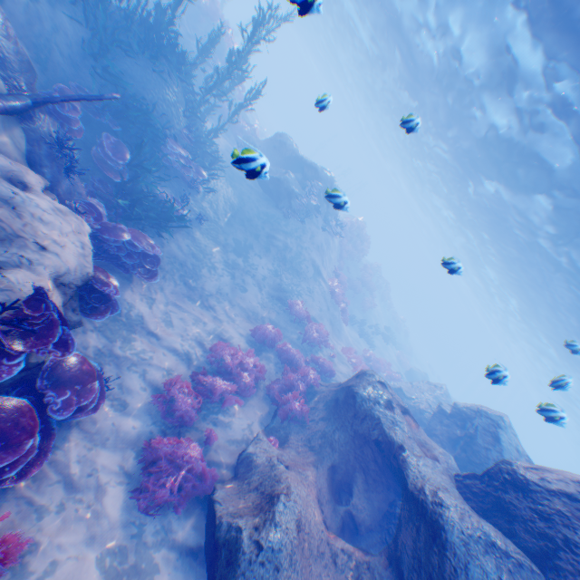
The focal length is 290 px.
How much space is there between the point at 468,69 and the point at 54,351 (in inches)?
764

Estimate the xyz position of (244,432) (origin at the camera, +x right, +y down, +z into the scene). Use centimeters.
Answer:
(-131, 410, 832)

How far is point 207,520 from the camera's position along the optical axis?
611 centimetres

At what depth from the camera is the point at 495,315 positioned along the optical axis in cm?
4431

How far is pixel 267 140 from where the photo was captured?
20625 millimetres

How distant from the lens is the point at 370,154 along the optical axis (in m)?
62.7

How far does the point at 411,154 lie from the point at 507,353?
152 ft

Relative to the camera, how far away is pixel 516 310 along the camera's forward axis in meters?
31.9

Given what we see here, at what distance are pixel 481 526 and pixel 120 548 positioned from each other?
252 inches

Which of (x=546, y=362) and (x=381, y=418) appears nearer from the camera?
(x=381, y=418)

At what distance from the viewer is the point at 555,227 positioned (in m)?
15.4

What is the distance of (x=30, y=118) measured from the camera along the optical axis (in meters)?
6.00

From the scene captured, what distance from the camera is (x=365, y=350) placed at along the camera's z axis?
21.4 meters

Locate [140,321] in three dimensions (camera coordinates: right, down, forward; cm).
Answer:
(-447, 94, 870)

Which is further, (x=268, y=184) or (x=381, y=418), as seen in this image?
(x=268, y=184)

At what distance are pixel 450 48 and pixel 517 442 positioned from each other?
58.5 ft

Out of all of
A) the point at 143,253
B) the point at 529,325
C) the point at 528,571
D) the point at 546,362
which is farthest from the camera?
the point at 546,362

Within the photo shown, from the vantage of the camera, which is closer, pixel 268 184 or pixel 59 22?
pixel 59 22

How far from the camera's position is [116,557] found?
489 centimetres

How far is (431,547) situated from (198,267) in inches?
422

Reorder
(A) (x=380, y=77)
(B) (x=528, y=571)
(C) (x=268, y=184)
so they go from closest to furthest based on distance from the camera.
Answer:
(B) (x=528, y=571)
(C) (x=268, y=184)
(A) (x=380, y=77)

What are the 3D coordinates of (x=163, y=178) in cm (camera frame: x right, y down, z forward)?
(-505, -447, 1158)

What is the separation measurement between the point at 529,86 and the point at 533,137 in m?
2.39
